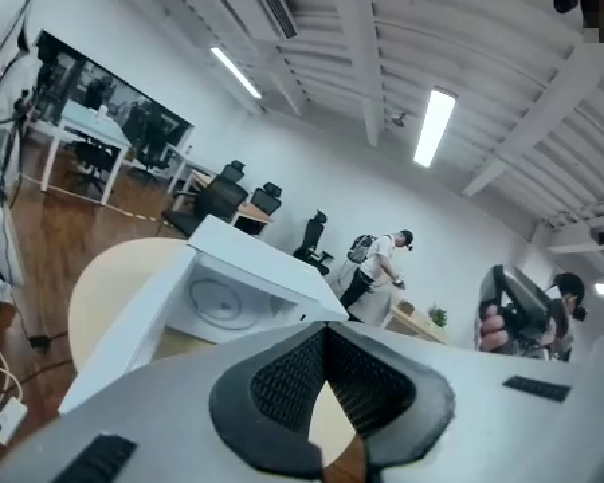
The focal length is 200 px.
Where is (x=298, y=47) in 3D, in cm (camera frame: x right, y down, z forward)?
(-11.7, -267.8, 211.1)

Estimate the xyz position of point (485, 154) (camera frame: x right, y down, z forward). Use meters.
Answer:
(2.304, -1.069, 1.827)

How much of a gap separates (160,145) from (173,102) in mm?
918

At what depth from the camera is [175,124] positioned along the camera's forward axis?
3468 millimetres

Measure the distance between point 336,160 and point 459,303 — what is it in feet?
10.167

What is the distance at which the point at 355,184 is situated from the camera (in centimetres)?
320.6

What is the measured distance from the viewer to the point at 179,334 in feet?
1.540

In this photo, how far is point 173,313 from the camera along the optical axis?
1.527 feet

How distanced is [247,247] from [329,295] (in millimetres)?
279

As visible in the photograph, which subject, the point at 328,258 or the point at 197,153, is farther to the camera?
the point at 197,153

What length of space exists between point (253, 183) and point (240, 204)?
2.005 m

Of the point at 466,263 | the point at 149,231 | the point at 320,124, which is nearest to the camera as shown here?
the point at 149,231

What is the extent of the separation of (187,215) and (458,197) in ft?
11.932

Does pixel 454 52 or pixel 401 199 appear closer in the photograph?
pixel 454 52

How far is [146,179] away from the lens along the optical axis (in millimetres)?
3316

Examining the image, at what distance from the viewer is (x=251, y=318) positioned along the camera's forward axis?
2.123ft

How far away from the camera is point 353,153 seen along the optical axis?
10.594 ft

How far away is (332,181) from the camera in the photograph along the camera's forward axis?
3.362 m

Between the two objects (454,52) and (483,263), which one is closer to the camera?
(454,52)

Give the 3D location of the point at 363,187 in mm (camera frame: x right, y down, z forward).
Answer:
(997, -892, 3149)

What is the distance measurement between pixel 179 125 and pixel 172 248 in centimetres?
418.4

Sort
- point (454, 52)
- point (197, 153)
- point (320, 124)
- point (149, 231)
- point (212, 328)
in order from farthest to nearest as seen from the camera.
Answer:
1. point (197, 153)
2. point (320, 124)
3. point (149, 231)
4. point (454, 52)
5. point (212, 328)

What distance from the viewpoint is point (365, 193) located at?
3129mm
